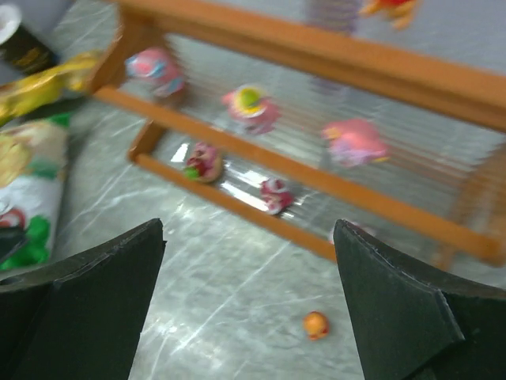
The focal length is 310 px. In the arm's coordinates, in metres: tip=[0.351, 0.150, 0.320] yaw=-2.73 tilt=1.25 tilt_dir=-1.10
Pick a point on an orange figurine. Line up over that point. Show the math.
Orange figurine: at (315, 321)
Where the gripper would land: (299, 280)
Offset right in the image: about 0.021 m
Offset up in the image: about -0.050 m
Image right, in the arm's axes = (cos(yaw), sin(yaw)) = (cos(-2.73), sin(-2.73)) = (-0.916, -0.400)
Image up, in the arm's axes = (-sin(yaw), cos(yaw)) = (0.400, -0.916)
Move = offset right * image right + offset up * image up = 0.021 * (-0.916, -0.400) + (-0.050) * (0.400, -0.916) = (-0.039, 0.037) m
New position = tip + move = (0.351, 0.150) + (-0.039, 0.037) = (0.312, 0.187) m
Length of the move = sqrt((-0.039)^2 + 0.037^2) = 0.054 m
Lined up to begin with (within 0.02 m)? 0.054 >= 0.02, so no
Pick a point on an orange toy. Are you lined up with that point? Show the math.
Orange toy: at (401, 11)
Where the gripper would land: (299, 280)
Offset right in the image: about 0.091 m
Offset up in the image: about 0.128 m
Image right, in the arm's axes = (cos(yaw), sin(yaw)) = (cos(-2.73), sin(-2.73)) = (-0.916, -0.400)
Image up, in the arm's axes = (-sin(yaw), cos(yaw)) = (0.400, -0.916)
Move = offset right * image right + offset up * image up = 0.091 * (-0.916, -0.400) + 0.128 * (0.400, -0.916) = (-0.032, -0.154) m
New position = tip + move = (0.351, 0.150) + (-0.032, -0.154) = (0.319, -0.004) m
Length of the move = sqrt((-0.032)^2 + (-0.154)^2) = 0.157 m
Lined up (within 0.02 m)? 0.157 >= 0.02, so no
